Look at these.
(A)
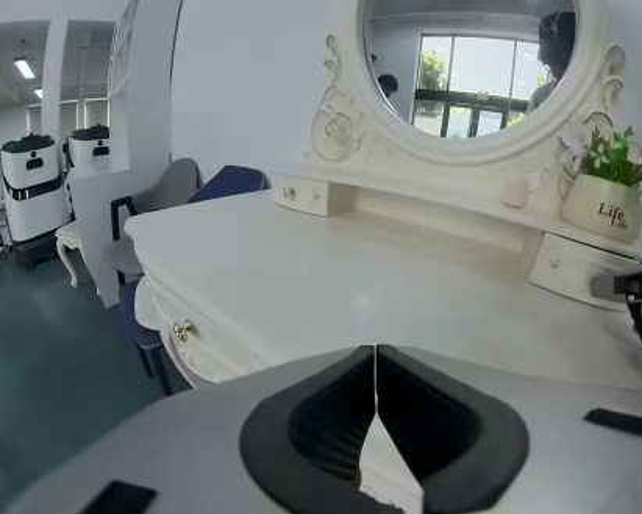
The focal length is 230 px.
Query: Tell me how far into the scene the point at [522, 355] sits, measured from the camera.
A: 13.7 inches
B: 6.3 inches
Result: B
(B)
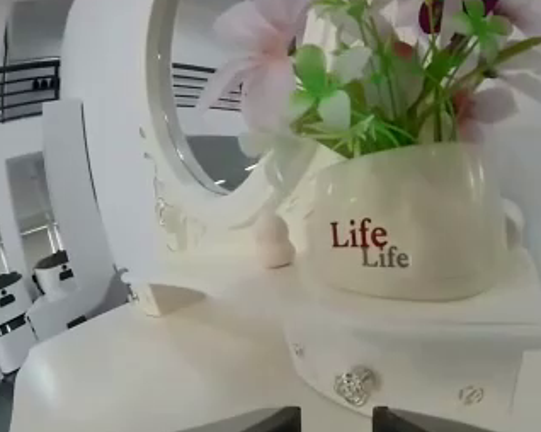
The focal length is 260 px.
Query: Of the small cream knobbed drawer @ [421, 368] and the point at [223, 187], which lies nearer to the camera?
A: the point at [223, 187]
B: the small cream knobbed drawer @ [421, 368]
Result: B
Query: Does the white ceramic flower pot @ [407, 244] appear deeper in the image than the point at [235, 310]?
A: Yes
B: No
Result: B
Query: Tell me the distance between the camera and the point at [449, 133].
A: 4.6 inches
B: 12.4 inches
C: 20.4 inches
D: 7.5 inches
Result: A
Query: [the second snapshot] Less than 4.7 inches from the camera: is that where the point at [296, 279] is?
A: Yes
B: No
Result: B
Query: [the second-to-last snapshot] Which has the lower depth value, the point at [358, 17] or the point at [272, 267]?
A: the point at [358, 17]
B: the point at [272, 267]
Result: B
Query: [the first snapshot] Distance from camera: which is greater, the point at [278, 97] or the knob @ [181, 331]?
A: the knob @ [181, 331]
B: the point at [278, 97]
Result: B
